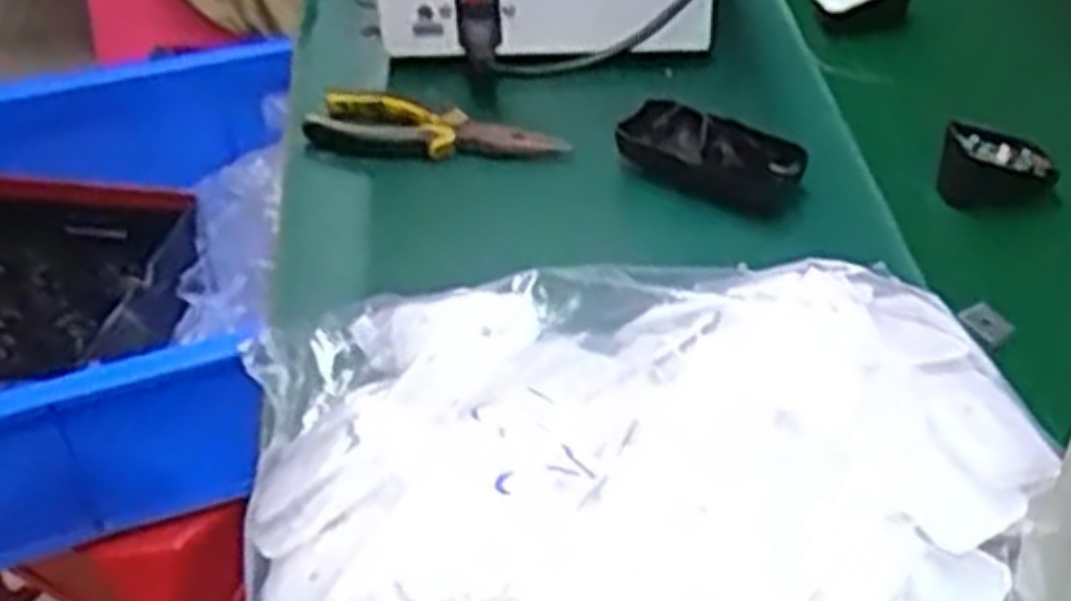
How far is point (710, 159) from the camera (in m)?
0.73
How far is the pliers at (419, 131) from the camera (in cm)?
76.1
